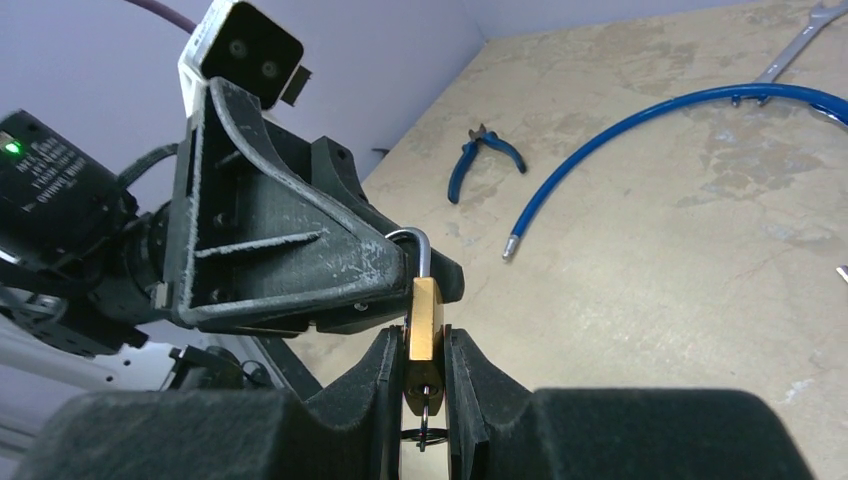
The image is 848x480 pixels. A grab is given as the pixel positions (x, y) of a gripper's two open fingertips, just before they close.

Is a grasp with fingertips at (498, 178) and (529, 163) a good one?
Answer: No

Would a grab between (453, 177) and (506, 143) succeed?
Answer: Yes

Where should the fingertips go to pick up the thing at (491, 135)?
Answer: [[492, 160], [522, 145]]

